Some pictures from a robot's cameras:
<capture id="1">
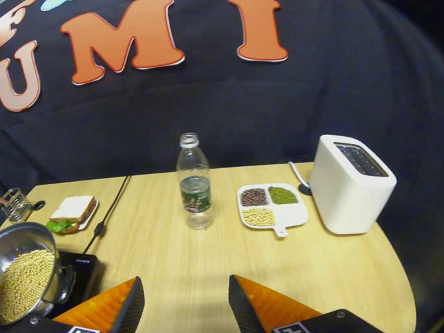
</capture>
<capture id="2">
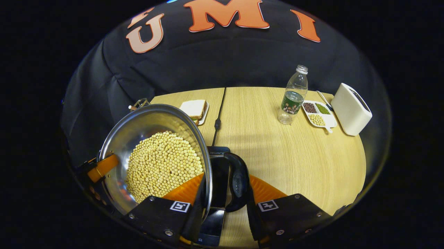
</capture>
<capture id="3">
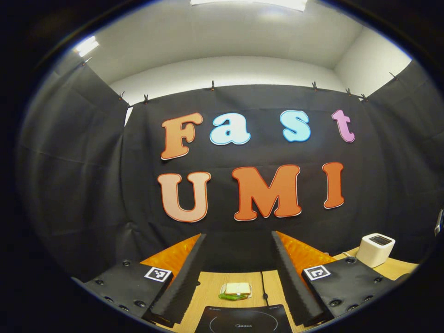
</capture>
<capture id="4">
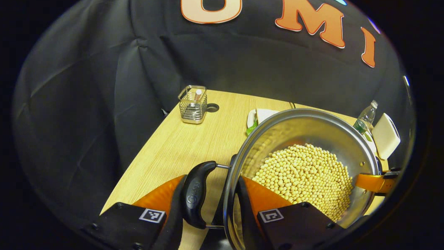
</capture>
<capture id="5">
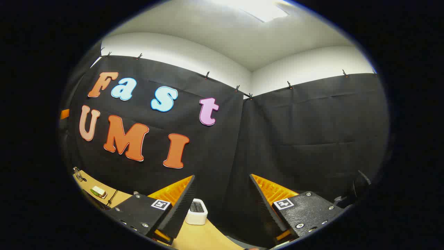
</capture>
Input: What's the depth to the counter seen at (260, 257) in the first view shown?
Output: The camera depth at the counter seen at (260, 257) in the first view shown is 362 mm.
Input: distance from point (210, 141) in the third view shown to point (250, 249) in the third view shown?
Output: The real-world distance between point (210, 141) in the third view shown and point (250, 249) in the third view shown is approximately 662 mm.
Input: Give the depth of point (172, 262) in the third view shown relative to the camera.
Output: From where the picture was taken, point (172, 262) in the third view shown is about 84 mm away.
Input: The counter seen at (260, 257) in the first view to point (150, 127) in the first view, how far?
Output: The distance separating the counter seen at (260, 257) in the first view and point (150, 127) in the first view is roughly 538 mm.
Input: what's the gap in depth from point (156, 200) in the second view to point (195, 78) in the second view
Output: The range offset of point (195, 78) in the second view beyond point (156, 200) in the second view is 514 mm.
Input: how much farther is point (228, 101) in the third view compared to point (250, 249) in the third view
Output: The distance from the camera to point (228, 101) in the third view minus the distance to point (250, 249) in the third view comes out to 185 mm.
